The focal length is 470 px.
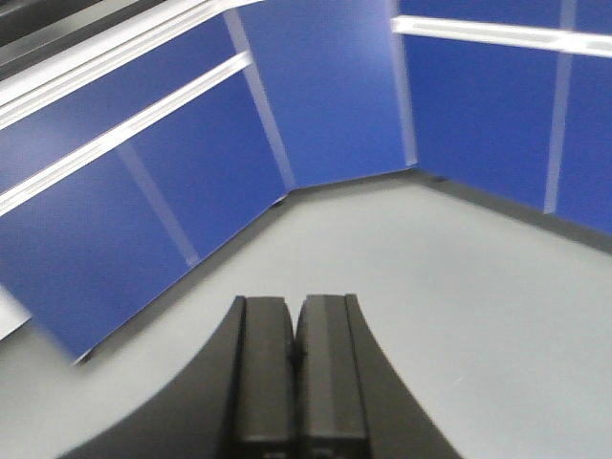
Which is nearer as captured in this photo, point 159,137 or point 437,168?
point 159,137

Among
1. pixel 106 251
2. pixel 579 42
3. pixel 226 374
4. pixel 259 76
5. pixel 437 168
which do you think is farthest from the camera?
pixel 437 168

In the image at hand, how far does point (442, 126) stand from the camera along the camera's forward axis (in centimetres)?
124.4

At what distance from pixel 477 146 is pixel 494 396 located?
59.4cm

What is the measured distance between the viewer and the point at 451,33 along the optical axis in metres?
1.046

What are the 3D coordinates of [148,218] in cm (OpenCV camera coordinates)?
(-36.0, 2.5, 116.4)

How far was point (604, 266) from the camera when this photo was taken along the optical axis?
3.509 ft

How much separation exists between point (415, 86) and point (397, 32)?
0.148 meters

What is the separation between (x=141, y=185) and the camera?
44.19 inches

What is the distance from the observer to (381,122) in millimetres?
1306

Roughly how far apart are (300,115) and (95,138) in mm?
532

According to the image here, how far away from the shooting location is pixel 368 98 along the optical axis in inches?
49.42

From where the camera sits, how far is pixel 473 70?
1.064 metres

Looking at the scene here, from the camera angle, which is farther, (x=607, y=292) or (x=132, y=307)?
(x=132, y=307)

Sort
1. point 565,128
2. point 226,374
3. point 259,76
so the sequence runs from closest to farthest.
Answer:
point 226,374, point 565,128, point 259,76

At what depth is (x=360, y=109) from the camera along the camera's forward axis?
1.279m

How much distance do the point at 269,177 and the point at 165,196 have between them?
1.069ft

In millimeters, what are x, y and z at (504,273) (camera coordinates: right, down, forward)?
(500, 154, 1134)

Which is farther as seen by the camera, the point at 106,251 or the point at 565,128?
the point at 106,251

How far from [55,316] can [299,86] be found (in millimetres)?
828

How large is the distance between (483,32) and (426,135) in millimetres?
352

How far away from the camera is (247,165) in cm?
130.9

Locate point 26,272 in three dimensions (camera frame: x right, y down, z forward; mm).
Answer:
(-594, 141, 1053)
